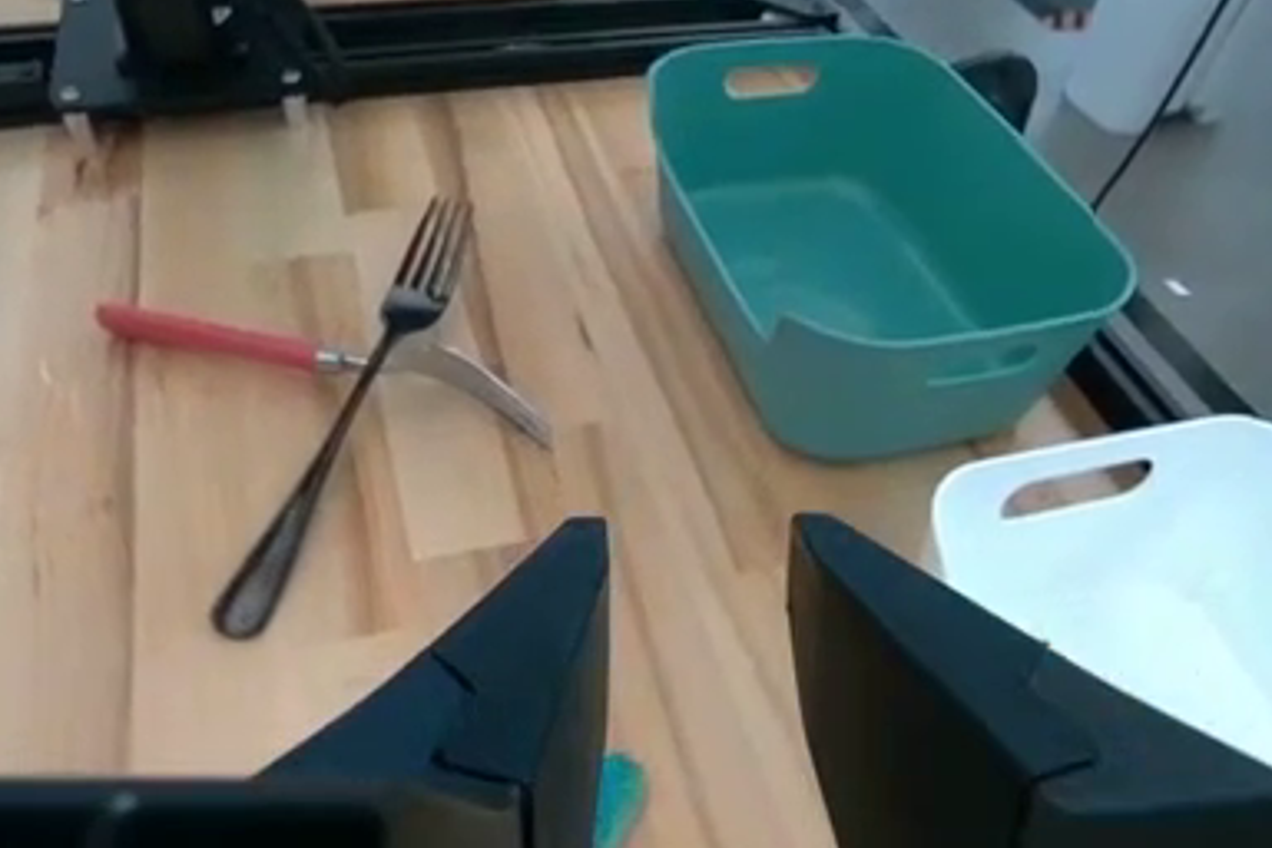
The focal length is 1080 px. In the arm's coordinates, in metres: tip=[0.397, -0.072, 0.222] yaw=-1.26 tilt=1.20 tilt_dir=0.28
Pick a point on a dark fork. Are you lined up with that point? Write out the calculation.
Dark fork: at (342, 419)
Spot straight below the gripper: below the picture
Offset right in the picture ≈ -0.095 m
Offset up in the picture ≈ 0.222 m
Picture right, in the arm's axes = (cos(yaw), sin(yaw)) = (cos(-1.26), sin(-1.26)) = (0.306, -0.952)
Picture up, in the arm's axes = (-sin(yaw), cos(yaw)) = (0.952, 0.306)
Move = offset right × picture right + offset up × picture up = -0.095 × (0.306, -0.952) + 0.222 × (0.952, 0.306) = (0.182, 0.158) m
New position = tip + move = (0.397, -0.072) + (0.182, 0.158) = (0.579, 0.086) m
Distance to move = √(0.182² + 0.158²) = 0.241 m
Lined up (within 0.02 m)? 0.241 ≥ 0.02, so no
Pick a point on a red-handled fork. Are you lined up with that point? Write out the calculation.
Red-handled fork: at (273, 346)
Spot straight below the gripper: below the picture
Offset right in the picture ≈ -0.129 m
Offset up in the picture ≈ 0.257 m
Picture right, in the arm's axes = (cos(yaw), sin(yaw)) = (cos(-1.26), sin(-1.26)) = (0.306, -0.952)
Picture up, in the arm's axes = (-sin(yaw), cos(yaw)) = (0.952, 0.306)
Move = offset right × picture right + offset up × picture up = -0.129 × (0.306, -0.952) + 0.257 × (0.952, 0.306) = (0.205, 0.201) m
New position = tip + move = (0.397, -0.072) + (0.205, 0.201) = (0.602, 0.129) m
Distance to move = √(0.205² + 0.201²) = 0.287 m
Lined up (within 0.02 m)? 0.287 ≥ 0.02, so no
